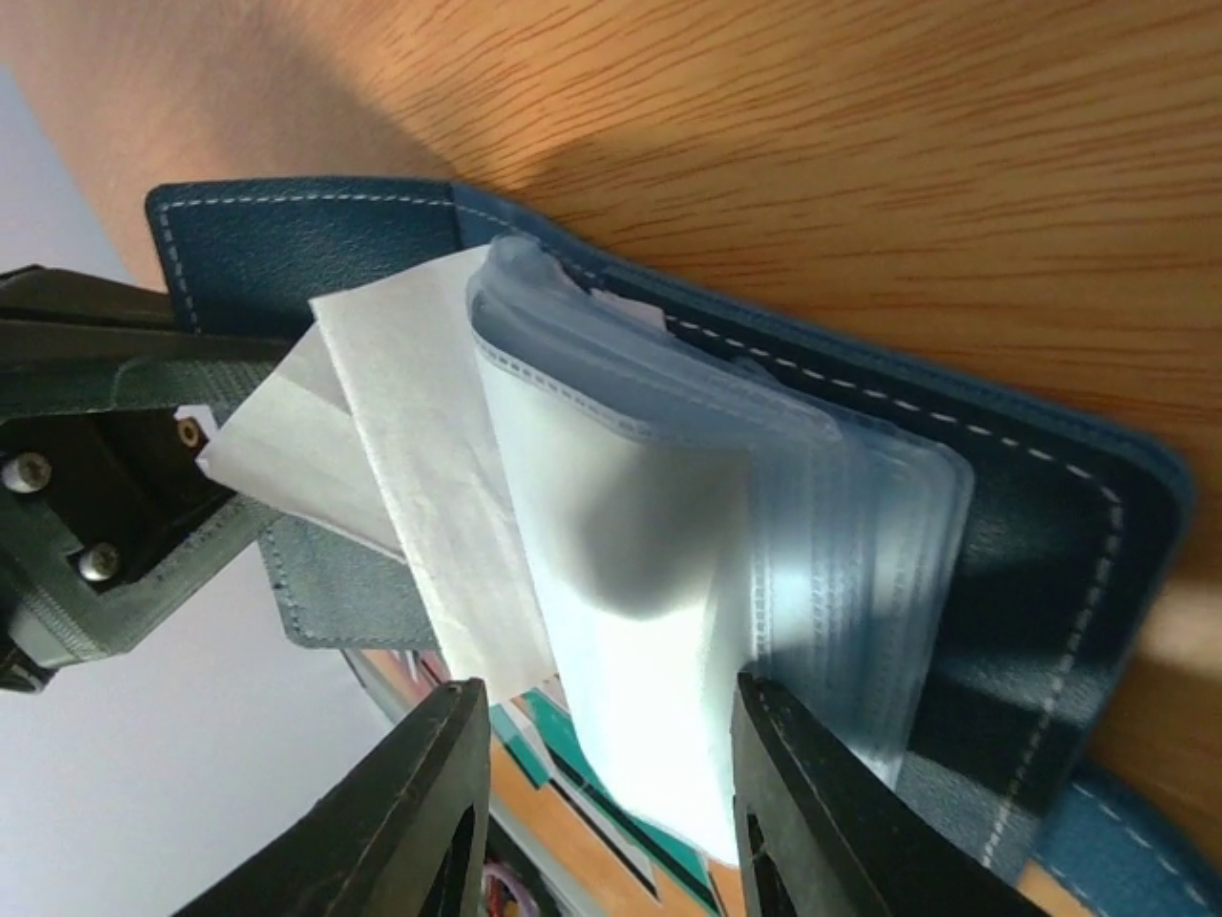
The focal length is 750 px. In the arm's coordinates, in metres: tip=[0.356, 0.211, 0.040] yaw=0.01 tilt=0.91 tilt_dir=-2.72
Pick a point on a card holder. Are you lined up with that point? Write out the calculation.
Card holder: pixel (1075, 524)
Going straight down, the gripper lands at: (658, 681)
Offset right in the image: about 0.028 m
Offset up in the image: about 0.044 m
Image right, in the arm's axes = (cos(yaw), sin(yaw)) = (cos(0.01), sin(0.01)) = (1.000, 0.010)
Image up, in the arm's axes = (-sin(yaw), cos(yaw)) = (-0.010, 1.000)
Move = offset right * image right + offset up * image up = 0.028 * (1.000, 0.010) + 0.044 * (-0.010, 1.000) = (0.028, 0.044) m
New position = tip + move = (0.356, 0.211) + (0.028, 0.044) = (0.384, 0.255) m
Length of the move = sqrt(0.028^2 + 0.044^2) = 0.052 m
Lined up (within 0.02 m)? 0.052 >= 0.02, so no
